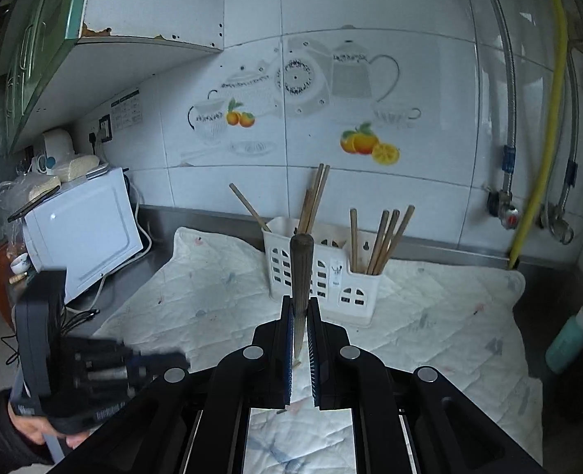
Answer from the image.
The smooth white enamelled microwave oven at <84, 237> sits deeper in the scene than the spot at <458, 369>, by 17.6 centimetres.
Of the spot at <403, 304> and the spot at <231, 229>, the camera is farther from the spot at <231, 229>.
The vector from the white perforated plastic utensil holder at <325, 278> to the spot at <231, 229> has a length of 25.8 centimetres.
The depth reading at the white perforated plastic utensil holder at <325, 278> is 37.2 centimetres.
